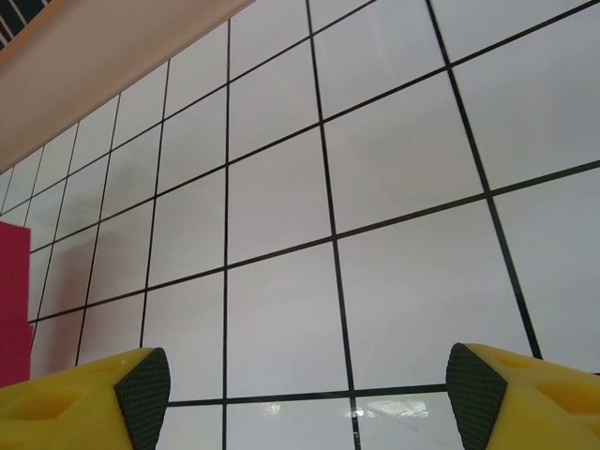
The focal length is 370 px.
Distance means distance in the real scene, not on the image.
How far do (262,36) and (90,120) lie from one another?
0.317 metres

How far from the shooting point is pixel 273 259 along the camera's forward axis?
28.1 cm

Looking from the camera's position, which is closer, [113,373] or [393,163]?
[113,373]

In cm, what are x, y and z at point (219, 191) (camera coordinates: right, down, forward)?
(-7.3, -3.4, 33.7)

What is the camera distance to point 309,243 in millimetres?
268

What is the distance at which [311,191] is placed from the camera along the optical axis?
11.07 inches

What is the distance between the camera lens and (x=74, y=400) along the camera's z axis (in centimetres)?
6.9

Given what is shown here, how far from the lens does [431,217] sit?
0.226 m

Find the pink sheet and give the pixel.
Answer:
(10, 309)

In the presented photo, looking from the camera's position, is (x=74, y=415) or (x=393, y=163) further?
(x=393, y=163)

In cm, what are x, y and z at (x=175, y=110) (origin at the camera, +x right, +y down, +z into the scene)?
(-14.1, -13.5, 42.0)

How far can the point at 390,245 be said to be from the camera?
235 millimetres

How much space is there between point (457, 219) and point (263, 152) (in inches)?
6.84

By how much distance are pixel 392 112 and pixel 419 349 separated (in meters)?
0.162

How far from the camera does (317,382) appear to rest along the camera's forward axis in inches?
9.13

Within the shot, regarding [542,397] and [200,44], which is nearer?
[542,397]

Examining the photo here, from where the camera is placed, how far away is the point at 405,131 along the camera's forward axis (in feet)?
0.837

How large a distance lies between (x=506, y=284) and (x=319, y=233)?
0.401ft
